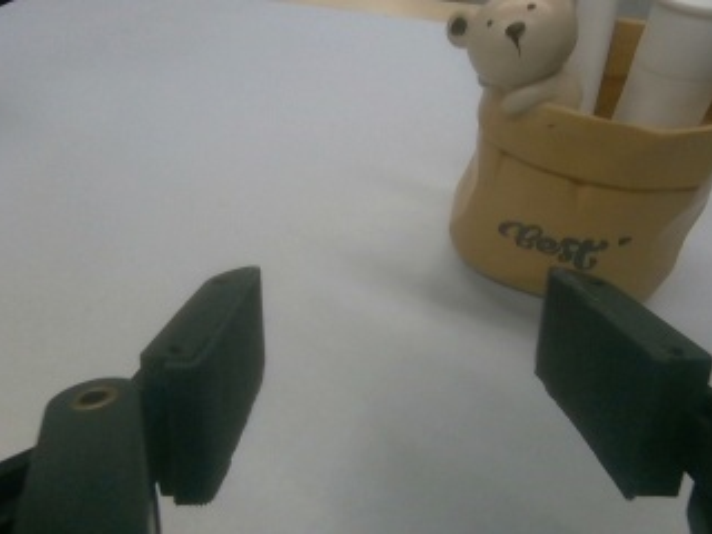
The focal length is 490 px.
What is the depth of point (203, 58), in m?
0.362
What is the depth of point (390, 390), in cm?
16.6
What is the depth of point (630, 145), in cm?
12.6
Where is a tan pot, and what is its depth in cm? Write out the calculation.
Position in the image: (581, 194)
Opposite edges: (480, 128), (708, 188)
Size in pixels = sqrt((708 - 480)^2 + (188 - 128)^2) = 236 px
Actual size ≈ 6.6 cm
Depth = focal length * actual size / size in pixels = 490 * 6.6 / 236 = 13.7 cm
